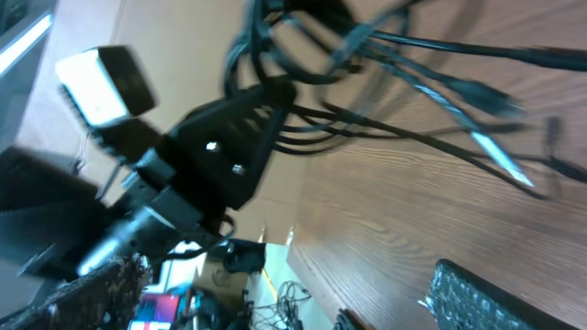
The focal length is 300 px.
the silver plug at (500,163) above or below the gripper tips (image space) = above
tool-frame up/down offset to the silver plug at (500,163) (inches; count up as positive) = -4.0
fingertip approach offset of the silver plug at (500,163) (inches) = 12.2
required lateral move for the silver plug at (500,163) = right
